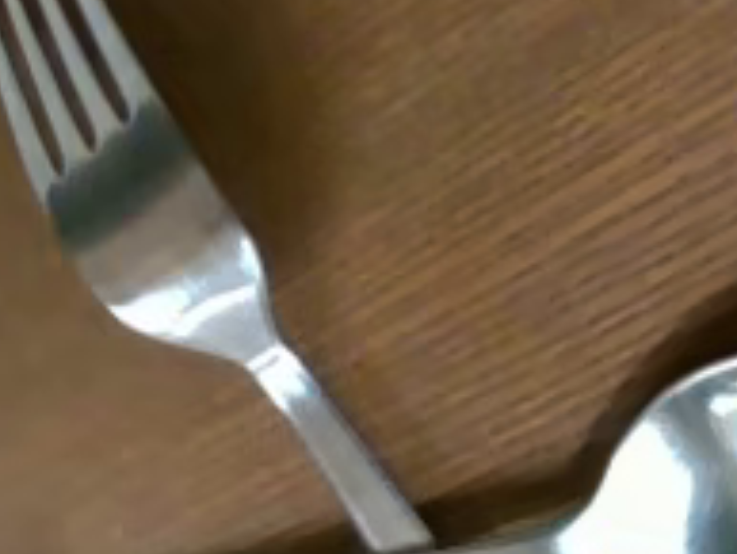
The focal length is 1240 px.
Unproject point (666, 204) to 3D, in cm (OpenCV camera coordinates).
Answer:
(4.2, -1.0, 17.9)

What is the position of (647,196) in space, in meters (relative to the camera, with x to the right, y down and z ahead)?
(0.039, -0.011, 0.179)

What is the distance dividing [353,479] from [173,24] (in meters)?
0.08

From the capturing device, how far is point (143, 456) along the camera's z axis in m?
0.21

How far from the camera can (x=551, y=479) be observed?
0.19 meters

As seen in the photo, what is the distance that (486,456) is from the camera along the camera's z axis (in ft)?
0.63

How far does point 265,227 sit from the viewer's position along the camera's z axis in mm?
192

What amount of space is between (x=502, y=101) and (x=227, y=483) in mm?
77

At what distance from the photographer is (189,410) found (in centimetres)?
20.2

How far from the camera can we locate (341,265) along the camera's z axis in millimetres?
191

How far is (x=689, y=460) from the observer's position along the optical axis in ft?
0.59

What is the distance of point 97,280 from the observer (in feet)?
0.59

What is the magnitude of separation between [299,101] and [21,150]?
42mm

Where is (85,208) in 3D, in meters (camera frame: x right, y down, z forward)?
(-0.041, -0.010, 0.180)

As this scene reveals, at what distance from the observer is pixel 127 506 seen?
0.686 ft
